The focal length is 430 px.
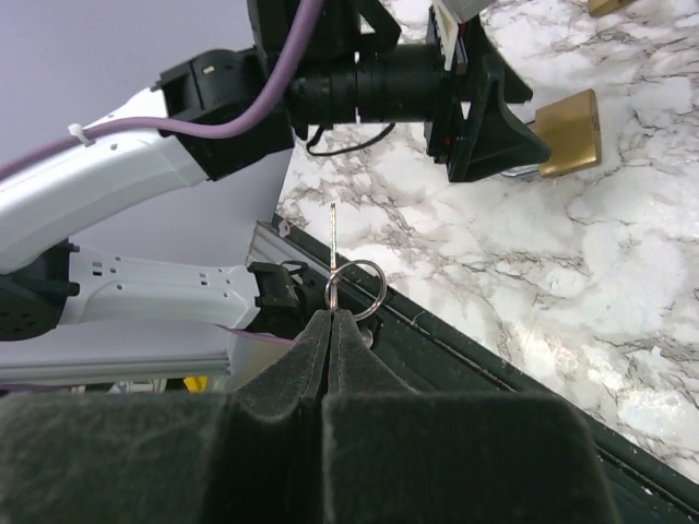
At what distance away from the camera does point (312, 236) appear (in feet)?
2.260

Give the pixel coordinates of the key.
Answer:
(333, 235)

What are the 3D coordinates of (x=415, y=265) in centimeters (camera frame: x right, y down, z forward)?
(7.6, 0.2, 51.8)

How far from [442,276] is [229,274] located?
9.67 inches

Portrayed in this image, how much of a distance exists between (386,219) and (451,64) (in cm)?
29.5

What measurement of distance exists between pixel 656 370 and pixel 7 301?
504 millimetres

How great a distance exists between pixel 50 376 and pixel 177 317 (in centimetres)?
37.6

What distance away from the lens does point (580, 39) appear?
0.391 meters

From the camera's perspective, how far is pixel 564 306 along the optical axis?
0.380 m

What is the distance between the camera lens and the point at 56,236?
12.43 inches

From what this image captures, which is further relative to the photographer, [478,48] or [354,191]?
[354,191]

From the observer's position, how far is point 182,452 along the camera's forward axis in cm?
3.1

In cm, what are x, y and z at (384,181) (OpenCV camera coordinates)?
(4.3, -11.0, 57.3)

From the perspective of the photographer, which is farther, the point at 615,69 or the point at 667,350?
the point at 615,69

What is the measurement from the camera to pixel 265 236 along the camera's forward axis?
806 millimetres

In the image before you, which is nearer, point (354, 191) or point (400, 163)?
point (400, 163)

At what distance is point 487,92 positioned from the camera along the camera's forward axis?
275mm

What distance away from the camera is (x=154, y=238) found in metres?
0.733
